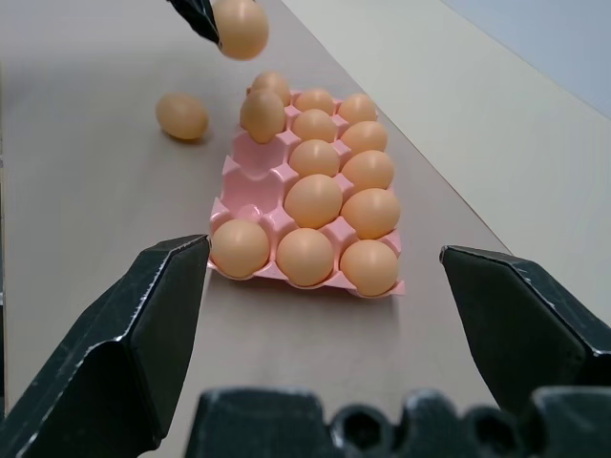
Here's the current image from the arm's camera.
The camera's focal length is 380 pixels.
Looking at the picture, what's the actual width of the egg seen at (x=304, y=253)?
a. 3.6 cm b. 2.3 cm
a.
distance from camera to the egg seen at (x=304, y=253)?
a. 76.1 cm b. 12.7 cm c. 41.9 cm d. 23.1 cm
d.
